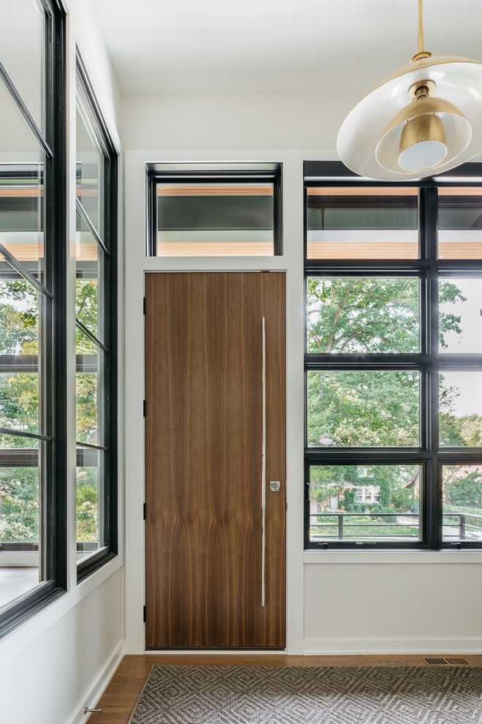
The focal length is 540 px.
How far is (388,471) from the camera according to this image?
304cm

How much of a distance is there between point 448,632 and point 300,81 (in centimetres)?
311

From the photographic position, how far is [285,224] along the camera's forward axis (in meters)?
3.00

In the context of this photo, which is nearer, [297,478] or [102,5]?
[102,5]

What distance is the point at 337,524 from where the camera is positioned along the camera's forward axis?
303 centimetres

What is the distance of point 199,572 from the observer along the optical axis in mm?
2912

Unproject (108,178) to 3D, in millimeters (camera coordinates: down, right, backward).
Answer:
(-987, -715, -2904)

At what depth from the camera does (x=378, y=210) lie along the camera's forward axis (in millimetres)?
3117

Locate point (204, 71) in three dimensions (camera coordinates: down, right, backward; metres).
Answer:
(-1.53, -0.19, -2.83)

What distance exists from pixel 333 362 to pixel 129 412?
1171 millimetres

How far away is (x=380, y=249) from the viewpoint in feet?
10.2

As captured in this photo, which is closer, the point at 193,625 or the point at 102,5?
the point at 102,5

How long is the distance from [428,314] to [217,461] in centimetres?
145

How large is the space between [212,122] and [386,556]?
2.59m

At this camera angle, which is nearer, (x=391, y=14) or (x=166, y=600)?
(x=391, y=14)

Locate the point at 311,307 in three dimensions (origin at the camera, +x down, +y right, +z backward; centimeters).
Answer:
(-31, 40, -309)

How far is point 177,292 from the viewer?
3.00 meters

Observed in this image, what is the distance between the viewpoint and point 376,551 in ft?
9.66

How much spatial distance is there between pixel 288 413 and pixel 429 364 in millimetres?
851

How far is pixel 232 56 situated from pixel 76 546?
2.42 meters

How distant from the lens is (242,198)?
3143 millimetres
